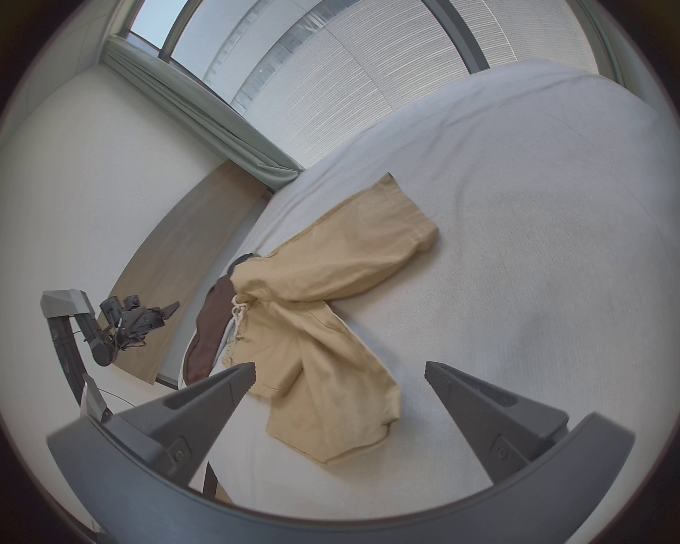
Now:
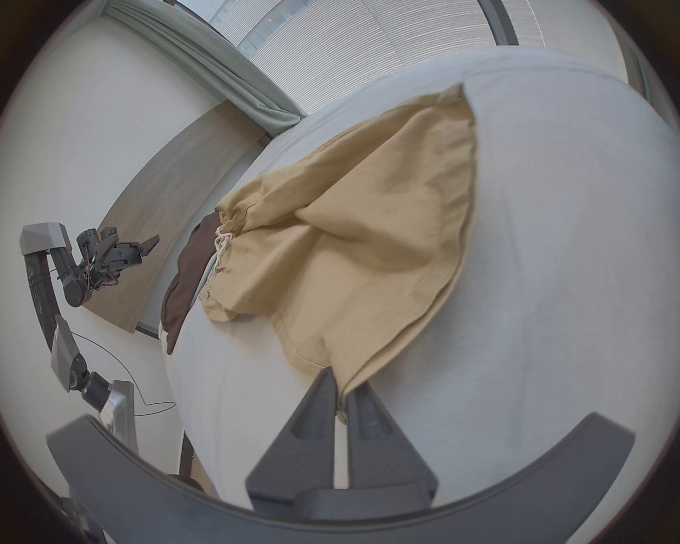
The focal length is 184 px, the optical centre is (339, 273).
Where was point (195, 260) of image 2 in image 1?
[214, 324]
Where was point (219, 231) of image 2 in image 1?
[235, 300]
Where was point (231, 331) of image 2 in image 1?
[257, 398]
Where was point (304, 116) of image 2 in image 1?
[301, 170]
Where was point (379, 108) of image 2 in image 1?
[366, 176]
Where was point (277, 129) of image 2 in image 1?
[278, 184]
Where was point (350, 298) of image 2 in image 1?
[349, 385]
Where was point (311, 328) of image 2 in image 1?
[323, 406]
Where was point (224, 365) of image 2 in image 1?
[254, 426]
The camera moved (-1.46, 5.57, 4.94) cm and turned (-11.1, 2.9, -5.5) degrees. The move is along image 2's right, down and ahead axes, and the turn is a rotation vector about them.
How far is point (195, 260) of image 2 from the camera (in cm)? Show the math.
In image 1: (214, 324)
Lens distortion: too large to triangulate
Depth by eye ≈ 41.4 cm
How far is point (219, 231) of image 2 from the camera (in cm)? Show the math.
In image 1: (235, 300)
Lens distortion: too large to triangulate
Depth by eye ≈ 35.1 cm
